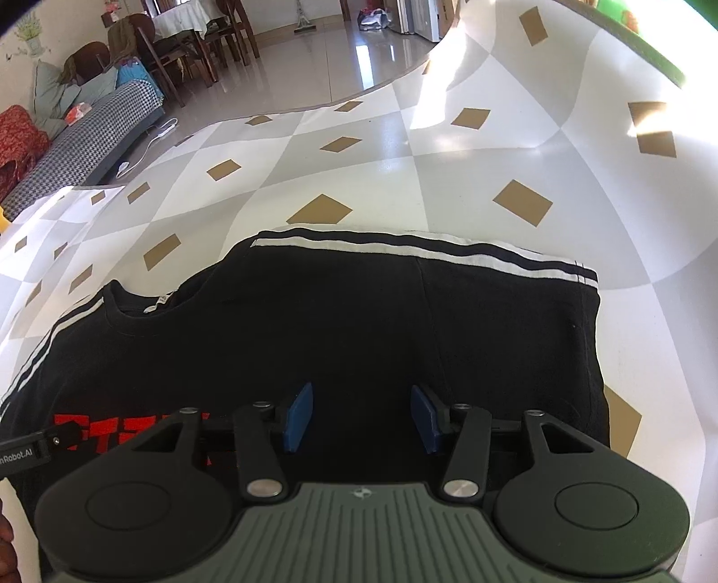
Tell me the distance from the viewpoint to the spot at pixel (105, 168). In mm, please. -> 1134mm
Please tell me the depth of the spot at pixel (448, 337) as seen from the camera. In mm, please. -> 180mm
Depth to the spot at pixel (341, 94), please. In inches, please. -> 52.3in
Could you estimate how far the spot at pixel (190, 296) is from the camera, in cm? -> 22.6cm
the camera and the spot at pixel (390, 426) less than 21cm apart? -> Yes
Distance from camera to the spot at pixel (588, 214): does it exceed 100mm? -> Yes
